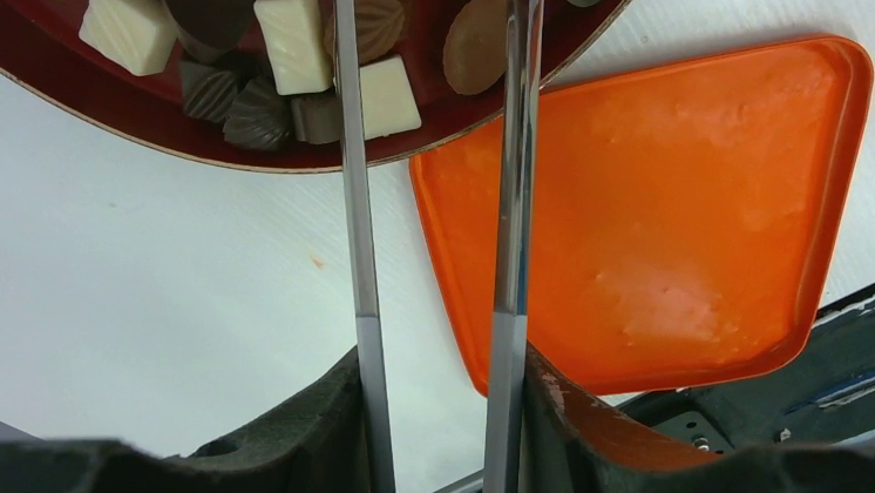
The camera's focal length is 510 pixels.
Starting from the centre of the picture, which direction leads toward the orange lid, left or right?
right

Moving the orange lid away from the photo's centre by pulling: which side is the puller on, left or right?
right

